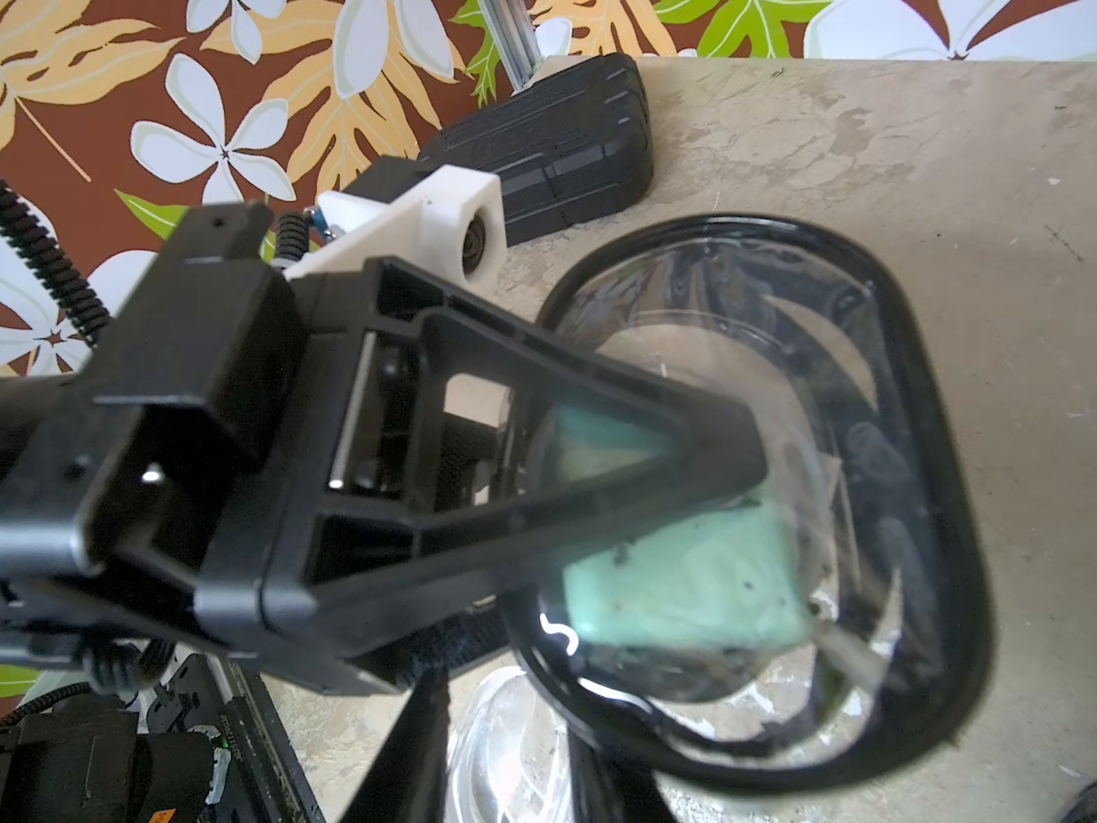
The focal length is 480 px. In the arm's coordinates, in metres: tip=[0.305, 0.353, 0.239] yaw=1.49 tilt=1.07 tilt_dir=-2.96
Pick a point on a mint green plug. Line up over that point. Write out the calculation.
Mint green plug: pixel (689, 582)
Going straight down, the gripper lands at: (679, 721)
Gap right in the picture ≈ 0.039 m
Gap up in the picture ≈ 0.015 m
Picture right, in the arm's axes = (cos(yaw), sin(yaw)) = (cos(1.49), sin(1.49)) = (0.081, 0.997)
Picture up, in the arm's axes = (-sin(yaw), cos(yaw)) = (-0.997, 0.081)
Move = gap right × picture right + gap up × picture up = 0.039 × (0.081, 0.997) + 0.015 × (-0.997, 0.081) = (-0.012, 0.040) m
Target = tip + move = (0.305, 0.353) + (-0.012, 0.040) = (0.293, 0.393) m
Length of the move = √((-0.012)² + 0.040²) = 0.042 m
Lined up already (within 0.02 m)? 0.042 ≥ 0.02, so no
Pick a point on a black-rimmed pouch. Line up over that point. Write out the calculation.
Black-rimmed pouch: pixel (934, 456)
Going straight down, the gripper lands at: (679, 721)
Gap right in the picture ≈ 0.078 m
Gap up in the picture ≈ 0.028 m
Picture right, in the arm's axes = (cos(yaw), sin(yaw)) = (cos(1.49), sin(1.49)) = (0.081, 0.997)
Picture up, in the arm's axes = (-sin(yaw), cos(yaw)) = (-0.997, 0.081)
Move = gap right × picture right + gap up × picture up = 0.078 × (0.081, 0.997) + 0.028 × (-0.997, 0.081) = (-0.022, 0.080) m
Target = tip + move = (0.305, 0.353) + (-0.022, 0.080) = (0.283, 0.433) m
Length of the move = √((-0.022)² + 0.080²) = 0.083 m
Lined up already (within 0.02 m)? 0.083 ≥ 0.02, so no
